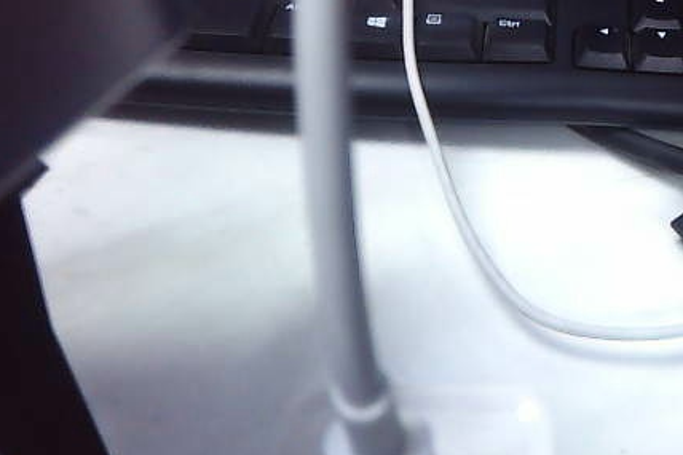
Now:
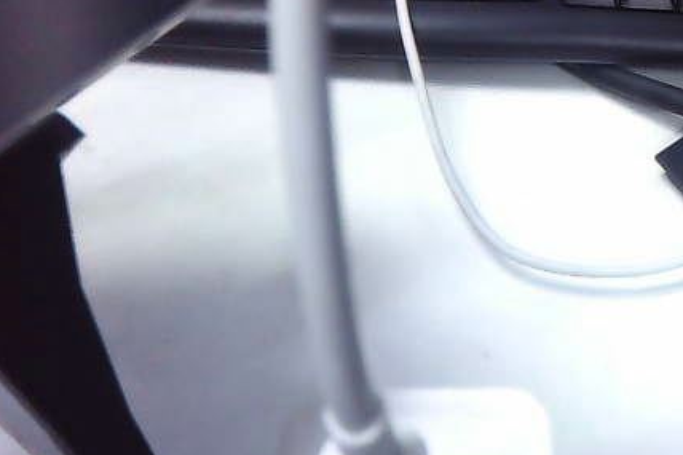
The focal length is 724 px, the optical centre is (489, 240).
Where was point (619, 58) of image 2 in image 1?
[632, 121]
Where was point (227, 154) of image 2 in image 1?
[229, 217]
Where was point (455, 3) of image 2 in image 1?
[465, 65]
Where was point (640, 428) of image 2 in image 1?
out of view
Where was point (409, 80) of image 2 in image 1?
[421, 139]
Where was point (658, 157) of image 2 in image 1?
[673, 223]
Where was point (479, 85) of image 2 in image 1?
[488, 146]
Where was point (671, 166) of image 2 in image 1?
out of view
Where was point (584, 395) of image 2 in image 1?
out of view
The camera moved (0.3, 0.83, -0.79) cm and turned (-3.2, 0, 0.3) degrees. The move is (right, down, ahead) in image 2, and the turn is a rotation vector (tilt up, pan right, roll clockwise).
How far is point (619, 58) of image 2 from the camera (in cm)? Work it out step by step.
Same point in image 1: (632, 121)
Lens distortion: small
Corrected for the turn = (632, 121) rotated by (3.2, 0, -0.3) degrees = (633, 78)
Disparity in y = 78 - 58 = 20 px
Pixels from centre = 78 - 240 = -162 px
Depth = (focal length * move down - pixels from centre * move ahead) / disparity = (724 * 0.83 - (-162) * (-0.79)) / 20 = (600.92 - 127.98) / 20 = 472.94 / 20 = 23.6 cm
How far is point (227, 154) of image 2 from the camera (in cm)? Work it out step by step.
Same point in image 1: (229, 217)
Lens distortion: small
Corrected for the turn = (229, 217) rotated by (3.2, 0, -0.3) degrees = (228, 178)
Disparity in y = 178 - 154 = 24 px
Pixels from centre = 178 - 240 = -62 px
Depth = (focal length * move down - pixels from centre * move ahead) / disparity = (724 * 0.83 - (-62) * (-0.79)) / 24 = (600.92 - 48.98) / 24 = 551.94 / 24 = 23.0 cm
